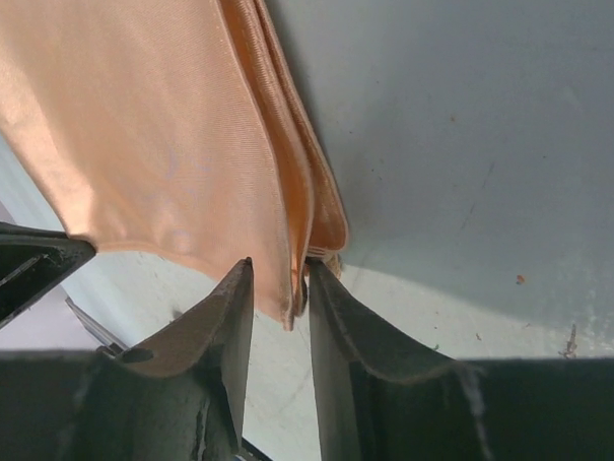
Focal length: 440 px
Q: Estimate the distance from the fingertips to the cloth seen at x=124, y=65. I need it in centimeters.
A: 10.2
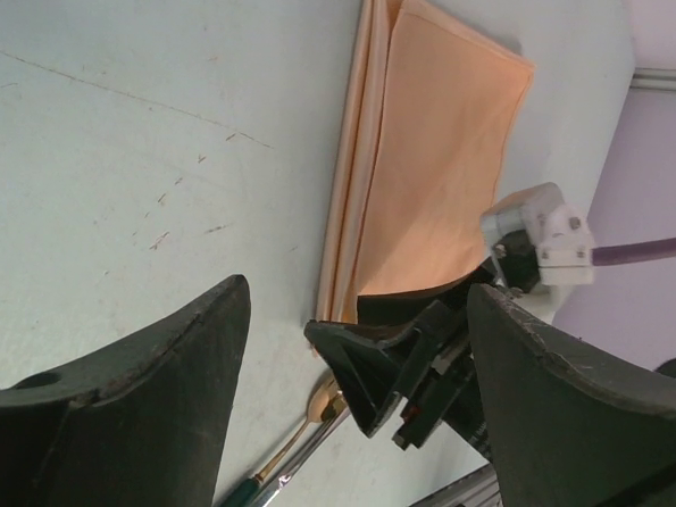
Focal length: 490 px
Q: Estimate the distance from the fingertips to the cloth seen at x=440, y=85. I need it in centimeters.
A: 26.5
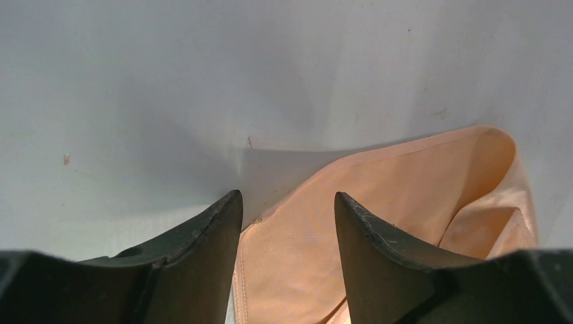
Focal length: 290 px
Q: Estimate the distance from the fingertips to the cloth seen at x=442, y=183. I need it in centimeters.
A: 15.3
